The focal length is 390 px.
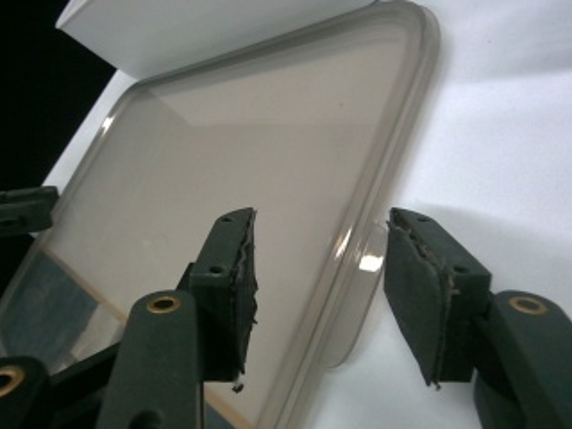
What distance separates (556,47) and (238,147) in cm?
13.5

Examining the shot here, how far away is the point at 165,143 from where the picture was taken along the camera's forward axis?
263mm

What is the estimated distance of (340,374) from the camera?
10.8cm

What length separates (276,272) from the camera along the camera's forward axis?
0.14m

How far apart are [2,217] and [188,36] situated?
0.634 feet

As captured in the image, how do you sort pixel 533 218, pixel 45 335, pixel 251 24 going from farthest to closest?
pixel 45 335 → pixel 251 24 → pixel 533 218

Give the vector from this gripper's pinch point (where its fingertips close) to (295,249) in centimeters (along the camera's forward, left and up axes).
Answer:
(2.8, 0.6, -0.6)

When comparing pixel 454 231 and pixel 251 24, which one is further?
pixel 251 24

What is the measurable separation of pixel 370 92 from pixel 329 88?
0.02 m

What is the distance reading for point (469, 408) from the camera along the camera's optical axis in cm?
7.2

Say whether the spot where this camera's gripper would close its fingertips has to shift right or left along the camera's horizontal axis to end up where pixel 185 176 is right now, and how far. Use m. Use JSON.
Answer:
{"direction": "left", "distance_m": 0.067}

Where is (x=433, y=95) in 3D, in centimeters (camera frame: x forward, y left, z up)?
(13.2, -5.0, 4.0)

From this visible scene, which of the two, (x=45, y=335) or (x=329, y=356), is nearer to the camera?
(x=329, y=356)

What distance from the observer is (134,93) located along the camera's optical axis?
0.36 metres

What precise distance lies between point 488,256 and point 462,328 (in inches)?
1.48

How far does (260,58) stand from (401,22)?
9.5cm

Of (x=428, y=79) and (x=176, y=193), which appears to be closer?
(x=428, y=79)

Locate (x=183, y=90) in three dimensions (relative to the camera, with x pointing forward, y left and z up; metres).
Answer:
(0.286, 0.076, 0.092)

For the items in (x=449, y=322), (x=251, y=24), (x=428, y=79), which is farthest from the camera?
(x=251, y=24)

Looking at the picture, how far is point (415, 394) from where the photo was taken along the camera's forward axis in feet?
0.30

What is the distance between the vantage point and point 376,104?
147 mm

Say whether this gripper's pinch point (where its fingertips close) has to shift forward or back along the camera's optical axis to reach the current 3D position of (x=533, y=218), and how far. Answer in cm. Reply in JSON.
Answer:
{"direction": "back", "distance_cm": 1.8}

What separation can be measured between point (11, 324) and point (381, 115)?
0.32 metres

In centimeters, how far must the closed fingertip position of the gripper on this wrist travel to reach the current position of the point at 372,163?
3.9

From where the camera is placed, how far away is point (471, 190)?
108 millimetres

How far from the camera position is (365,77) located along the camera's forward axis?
0.16 metres

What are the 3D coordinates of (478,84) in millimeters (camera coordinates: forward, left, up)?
(122, -61, 41)
